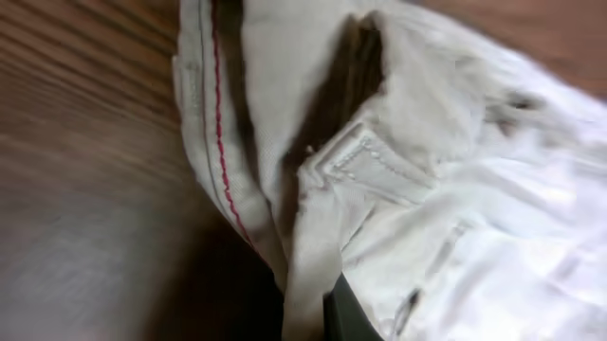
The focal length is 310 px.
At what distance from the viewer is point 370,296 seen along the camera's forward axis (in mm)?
183

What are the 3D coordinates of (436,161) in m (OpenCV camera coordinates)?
(0.074, -0.005, 0.172)

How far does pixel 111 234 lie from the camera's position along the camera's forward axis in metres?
0.13

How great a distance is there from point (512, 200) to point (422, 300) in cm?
9.3

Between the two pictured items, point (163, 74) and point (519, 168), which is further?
point (519, 168)

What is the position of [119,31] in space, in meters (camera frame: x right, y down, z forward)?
(-0.070, -0.053, 0.115)

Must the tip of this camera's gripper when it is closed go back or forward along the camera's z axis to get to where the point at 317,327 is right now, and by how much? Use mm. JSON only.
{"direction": "back", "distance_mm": 23}

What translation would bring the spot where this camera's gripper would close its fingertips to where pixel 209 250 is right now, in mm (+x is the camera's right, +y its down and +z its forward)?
(-45, 5, 54)

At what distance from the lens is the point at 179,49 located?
0.399 feet

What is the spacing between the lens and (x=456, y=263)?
21.1 centimetres

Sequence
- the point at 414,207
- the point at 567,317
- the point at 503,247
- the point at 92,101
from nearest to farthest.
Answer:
the point at 92,101 → the point at 414,207 → the point at 503,247 → the point at 567,317

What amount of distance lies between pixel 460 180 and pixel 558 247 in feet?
0.43

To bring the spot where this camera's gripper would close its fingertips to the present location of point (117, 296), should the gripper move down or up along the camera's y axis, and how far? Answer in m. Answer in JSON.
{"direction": "down", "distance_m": 0.024}

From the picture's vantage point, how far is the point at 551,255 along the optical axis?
0.24 meters

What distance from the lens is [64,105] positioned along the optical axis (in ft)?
0.38

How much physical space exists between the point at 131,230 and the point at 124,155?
0.03m

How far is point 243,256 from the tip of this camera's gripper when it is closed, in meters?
0.07

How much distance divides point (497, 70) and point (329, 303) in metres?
0.18

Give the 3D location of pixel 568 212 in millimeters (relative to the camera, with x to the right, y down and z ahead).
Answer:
(203, 32, 234)

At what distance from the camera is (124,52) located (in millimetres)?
117

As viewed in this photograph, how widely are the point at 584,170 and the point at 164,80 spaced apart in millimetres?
289

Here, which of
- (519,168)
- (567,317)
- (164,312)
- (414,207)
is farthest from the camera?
(567,317)

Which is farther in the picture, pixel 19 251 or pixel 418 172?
pixel 418 172

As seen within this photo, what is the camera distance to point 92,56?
0.11 metres

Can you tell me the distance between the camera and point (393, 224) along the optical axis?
173 mm

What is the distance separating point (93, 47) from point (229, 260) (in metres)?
0.11

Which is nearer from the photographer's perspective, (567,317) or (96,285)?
(96,285)
